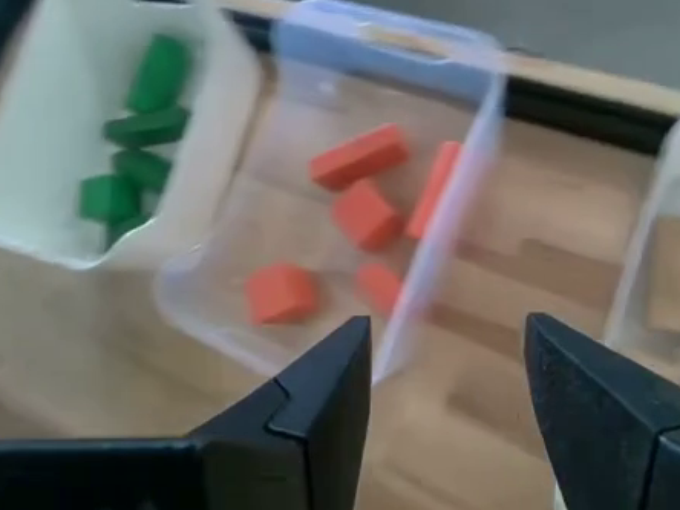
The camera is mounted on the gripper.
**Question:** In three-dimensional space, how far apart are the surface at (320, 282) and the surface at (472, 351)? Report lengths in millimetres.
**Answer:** 111 mm.

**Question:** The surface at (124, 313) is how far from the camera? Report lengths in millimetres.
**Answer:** 400 mm.

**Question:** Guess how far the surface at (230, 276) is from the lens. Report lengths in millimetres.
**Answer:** 370 mm.

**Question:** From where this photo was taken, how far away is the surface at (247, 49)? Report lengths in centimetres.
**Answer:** 38.3 cm.

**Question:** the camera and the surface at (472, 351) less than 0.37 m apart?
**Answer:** Yep.

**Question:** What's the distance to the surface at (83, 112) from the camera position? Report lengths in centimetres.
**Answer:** 43.2 cm.

